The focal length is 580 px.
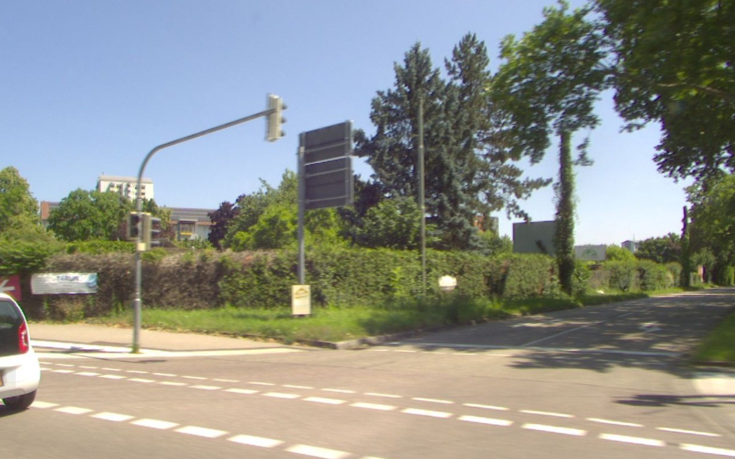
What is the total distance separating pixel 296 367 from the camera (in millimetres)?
10848

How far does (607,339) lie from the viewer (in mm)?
15551

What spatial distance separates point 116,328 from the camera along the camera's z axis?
17162 millimetres

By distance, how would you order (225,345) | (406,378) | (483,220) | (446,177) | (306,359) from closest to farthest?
(406,378) < (306,359) < (225,345) < (446,177) < (483,220)

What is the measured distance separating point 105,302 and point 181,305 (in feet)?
8.62

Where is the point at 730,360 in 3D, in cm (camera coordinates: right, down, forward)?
(642, 228, 1087)

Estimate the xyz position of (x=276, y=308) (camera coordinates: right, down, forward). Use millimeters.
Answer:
(-3361, 2785, 20837)

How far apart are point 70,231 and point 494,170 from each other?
5311cm

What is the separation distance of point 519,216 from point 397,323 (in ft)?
93.0

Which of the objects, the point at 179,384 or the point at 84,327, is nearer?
the point at 179,384

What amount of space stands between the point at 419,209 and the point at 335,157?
1008 cm

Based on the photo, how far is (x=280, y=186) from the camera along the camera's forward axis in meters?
44.6

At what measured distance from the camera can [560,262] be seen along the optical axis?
4228 cm

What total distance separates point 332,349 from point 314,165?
19.7 ft

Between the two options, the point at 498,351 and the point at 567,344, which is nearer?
the point at 498,351

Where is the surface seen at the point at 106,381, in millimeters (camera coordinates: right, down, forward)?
(-4206, 2345, 8787)

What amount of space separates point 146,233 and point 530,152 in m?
14.5

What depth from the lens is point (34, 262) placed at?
18123 millimetres

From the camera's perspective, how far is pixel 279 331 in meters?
15.2

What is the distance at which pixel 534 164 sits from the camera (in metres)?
22.5

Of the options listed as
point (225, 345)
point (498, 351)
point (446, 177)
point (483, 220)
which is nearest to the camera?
point (498, 351)

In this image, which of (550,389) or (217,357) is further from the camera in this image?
(217,357)

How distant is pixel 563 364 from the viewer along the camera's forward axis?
11.2 metres
